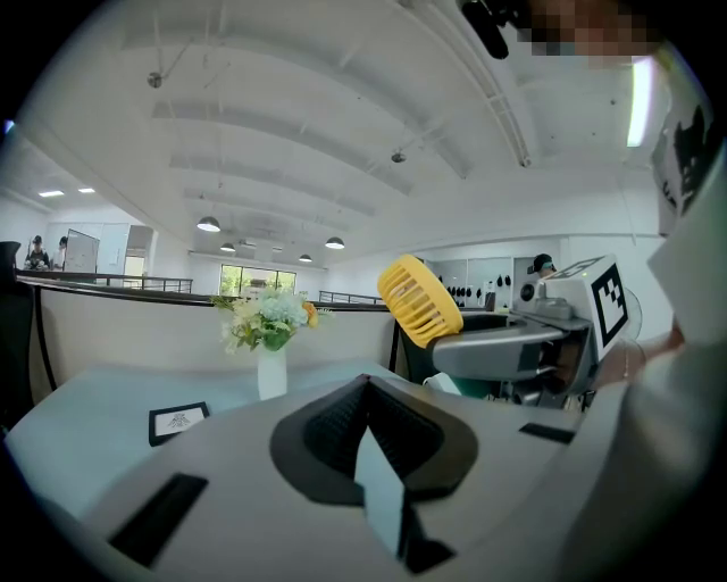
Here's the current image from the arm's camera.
Find the distance between the surface at (496, 208) and the camera. [meters]
2.4
Estimate the camera's range to the surface at (502, 222). [meters]
2.4
Compute the depth difference, the surface at (506, 259) minus the surface at (478, 390). [meters]
3.7
